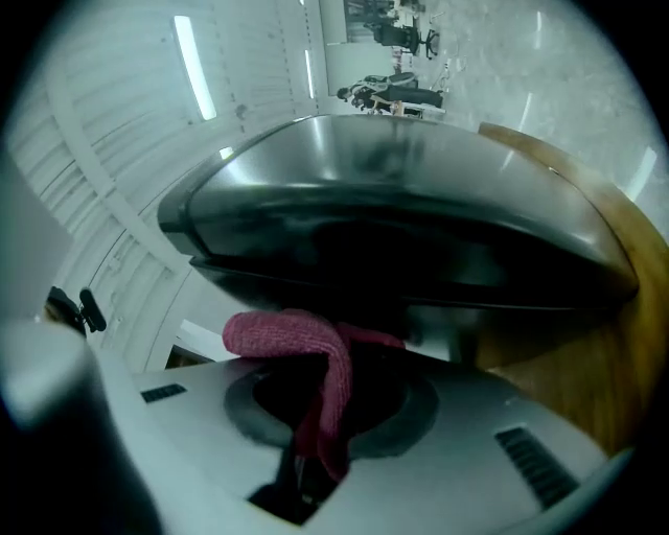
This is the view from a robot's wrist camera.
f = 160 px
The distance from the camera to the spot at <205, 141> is 1.26 m.
